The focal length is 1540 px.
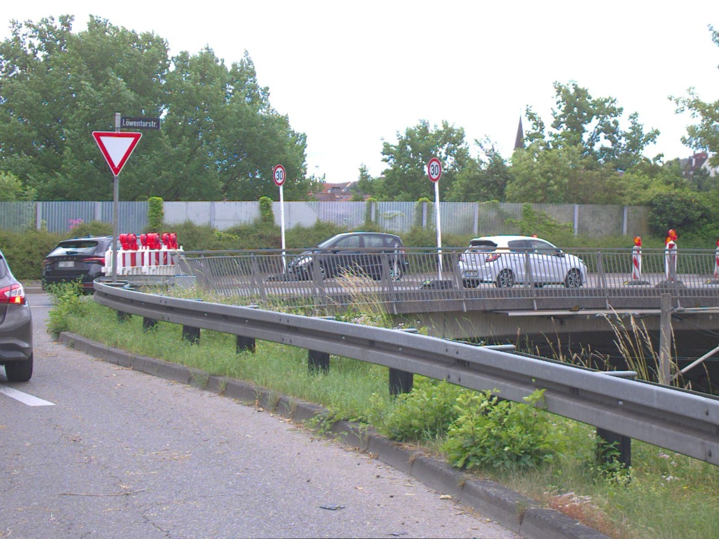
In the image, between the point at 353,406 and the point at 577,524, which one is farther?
the point at 353,406

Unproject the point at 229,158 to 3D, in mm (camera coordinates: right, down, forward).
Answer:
(-5980, -5094, 71116)

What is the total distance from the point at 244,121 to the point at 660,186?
22.3 m

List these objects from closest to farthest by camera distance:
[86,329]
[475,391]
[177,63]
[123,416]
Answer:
1. [475,391]
2. [123,416]
3. [86,329]
4. [177,63]

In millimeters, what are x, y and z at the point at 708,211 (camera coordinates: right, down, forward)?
(13001, -2156, 57402)

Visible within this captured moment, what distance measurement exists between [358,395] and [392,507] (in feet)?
13.3

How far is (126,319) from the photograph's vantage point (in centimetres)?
2140

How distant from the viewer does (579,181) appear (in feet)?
188

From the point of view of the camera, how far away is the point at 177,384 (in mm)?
15727

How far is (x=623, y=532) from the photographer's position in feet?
24.5

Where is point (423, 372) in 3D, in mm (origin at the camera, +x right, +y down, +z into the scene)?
(489, 780, 11779)

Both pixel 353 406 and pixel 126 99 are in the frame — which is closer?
pixel 353 406

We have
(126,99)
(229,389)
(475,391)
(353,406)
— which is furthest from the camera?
(126,99)

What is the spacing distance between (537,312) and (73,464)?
26.7m

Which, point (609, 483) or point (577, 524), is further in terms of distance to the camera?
point (609, 483)

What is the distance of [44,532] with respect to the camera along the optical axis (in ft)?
26.7

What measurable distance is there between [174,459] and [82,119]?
68.9 meters

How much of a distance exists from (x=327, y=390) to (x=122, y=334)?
6.47 m

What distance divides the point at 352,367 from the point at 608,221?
4306cm

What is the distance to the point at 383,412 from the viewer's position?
38.3 feet

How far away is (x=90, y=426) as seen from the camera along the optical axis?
41.3ft

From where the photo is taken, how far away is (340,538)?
26.3 ft

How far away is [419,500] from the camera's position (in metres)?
9.04
